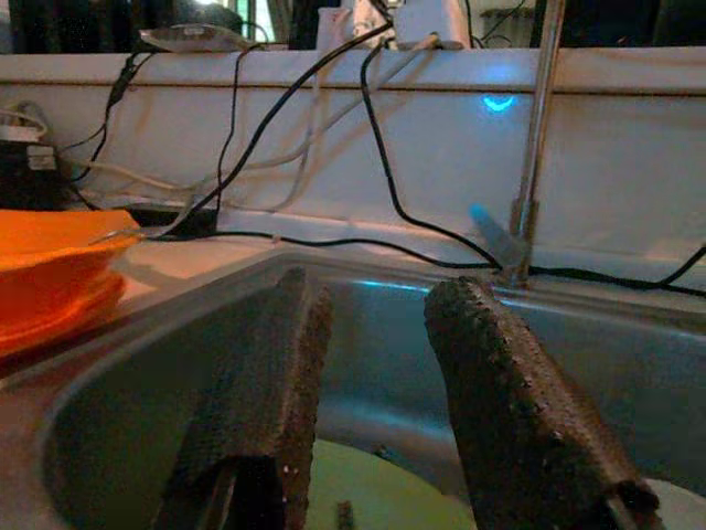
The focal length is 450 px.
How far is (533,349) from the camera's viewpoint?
0.232 ft

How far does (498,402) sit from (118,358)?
0.269m

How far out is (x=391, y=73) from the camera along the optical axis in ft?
1.560

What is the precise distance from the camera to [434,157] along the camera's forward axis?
49.5 centimetres

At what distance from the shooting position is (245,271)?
0.461 meters

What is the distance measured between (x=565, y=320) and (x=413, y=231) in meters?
0.193

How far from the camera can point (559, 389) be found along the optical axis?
0.064 m

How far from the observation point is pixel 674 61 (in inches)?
15.56

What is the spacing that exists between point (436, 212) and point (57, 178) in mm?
566

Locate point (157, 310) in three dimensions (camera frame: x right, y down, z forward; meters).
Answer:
(-0.151, 0.038, 0.343)

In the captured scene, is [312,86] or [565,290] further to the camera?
[312,86]

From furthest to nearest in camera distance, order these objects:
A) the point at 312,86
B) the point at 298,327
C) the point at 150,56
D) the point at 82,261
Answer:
the point at 150,56 → the point at 312,86 → the point at 82,261 → the point at 298,327

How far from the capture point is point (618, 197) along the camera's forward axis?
0.453m

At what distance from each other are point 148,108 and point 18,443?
0.532m

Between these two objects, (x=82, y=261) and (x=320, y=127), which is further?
(x=320, y=127)

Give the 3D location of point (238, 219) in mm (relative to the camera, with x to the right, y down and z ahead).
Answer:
(-153, -57, 598)

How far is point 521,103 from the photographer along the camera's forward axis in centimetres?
45.3

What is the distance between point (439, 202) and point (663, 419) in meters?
0.291

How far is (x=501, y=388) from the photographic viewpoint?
68mm

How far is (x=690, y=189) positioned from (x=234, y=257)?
0.474 meters

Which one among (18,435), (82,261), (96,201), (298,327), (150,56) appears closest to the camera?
(298,327)

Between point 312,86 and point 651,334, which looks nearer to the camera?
point 651,334

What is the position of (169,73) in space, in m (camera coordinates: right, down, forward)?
(-0.242, -0.248, 0.583)
